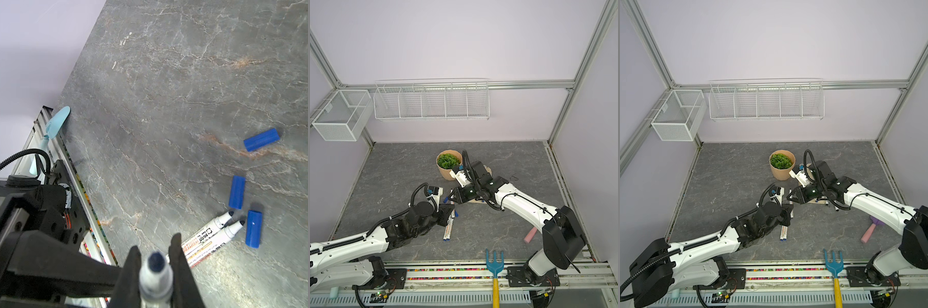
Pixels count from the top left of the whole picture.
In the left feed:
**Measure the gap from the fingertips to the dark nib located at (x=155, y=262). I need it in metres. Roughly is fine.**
0.04

